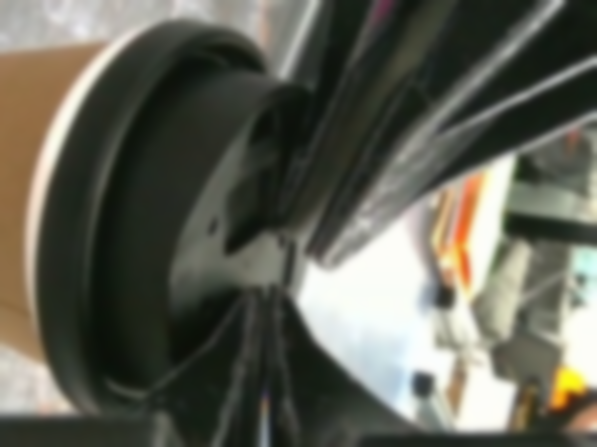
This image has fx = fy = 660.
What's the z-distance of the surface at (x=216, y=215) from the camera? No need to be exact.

approx. 5 inches

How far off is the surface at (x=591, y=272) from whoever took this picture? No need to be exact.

approx. 204 inches

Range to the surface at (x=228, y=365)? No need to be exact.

approx. 4 inches

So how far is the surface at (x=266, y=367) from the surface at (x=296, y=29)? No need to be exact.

approx. 12 inches

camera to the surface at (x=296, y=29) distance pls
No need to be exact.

approx. 15 inches

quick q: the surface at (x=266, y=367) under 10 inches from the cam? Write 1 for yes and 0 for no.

1

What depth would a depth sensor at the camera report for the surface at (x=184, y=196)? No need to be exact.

approx. 4 inches

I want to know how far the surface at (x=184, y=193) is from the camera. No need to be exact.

approx. 4 inches

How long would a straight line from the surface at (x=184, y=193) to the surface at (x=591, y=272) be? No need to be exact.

approx. 219 inches

